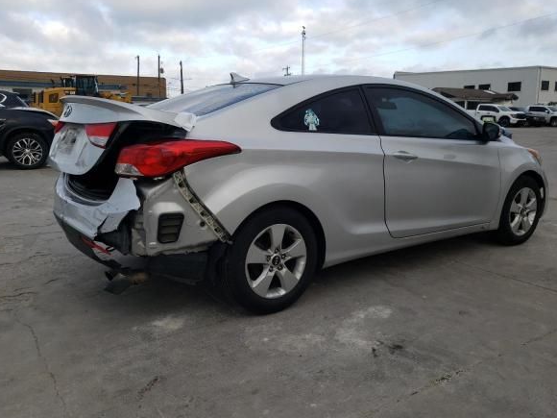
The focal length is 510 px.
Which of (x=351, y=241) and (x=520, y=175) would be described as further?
(x=520, y=175)

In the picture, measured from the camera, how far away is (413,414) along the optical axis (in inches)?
89.1

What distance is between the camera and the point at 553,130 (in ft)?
108

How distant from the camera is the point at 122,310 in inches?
133

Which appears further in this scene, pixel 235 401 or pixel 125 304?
pixel 125 304

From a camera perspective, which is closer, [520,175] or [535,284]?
[535,284]

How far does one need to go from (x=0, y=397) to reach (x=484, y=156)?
388 centimetres

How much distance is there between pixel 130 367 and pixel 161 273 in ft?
1.74

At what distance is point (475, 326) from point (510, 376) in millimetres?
583

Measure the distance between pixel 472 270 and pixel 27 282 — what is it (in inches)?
140

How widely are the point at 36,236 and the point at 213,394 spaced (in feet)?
11.4

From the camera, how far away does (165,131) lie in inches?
113

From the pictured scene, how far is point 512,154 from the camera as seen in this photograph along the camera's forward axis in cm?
460

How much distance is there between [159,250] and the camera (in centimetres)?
277

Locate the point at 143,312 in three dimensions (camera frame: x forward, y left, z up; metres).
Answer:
(3.35, 0.89, -0.69)

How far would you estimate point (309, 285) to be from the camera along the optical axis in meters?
3.78

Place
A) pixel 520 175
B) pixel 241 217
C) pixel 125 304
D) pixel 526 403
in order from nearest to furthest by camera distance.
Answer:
1. pixel 526 403
2. pixel 241 217
3. pixel 125 304
4. pixel 520 175

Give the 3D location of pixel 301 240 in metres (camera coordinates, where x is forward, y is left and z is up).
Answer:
(3.22, -0.14, -0.20)

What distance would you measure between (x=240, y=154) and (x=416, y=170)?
1.50 meters

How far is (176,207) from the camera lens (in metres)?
2.76

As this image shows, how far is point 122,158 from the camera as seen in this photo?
2.78 meters

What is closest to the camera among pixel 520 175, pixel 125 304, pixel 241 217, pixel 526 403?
pixel 526 403

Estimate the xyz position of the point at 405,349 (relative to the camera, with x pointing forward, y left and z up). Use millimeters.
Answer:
(2842, -718, -791)
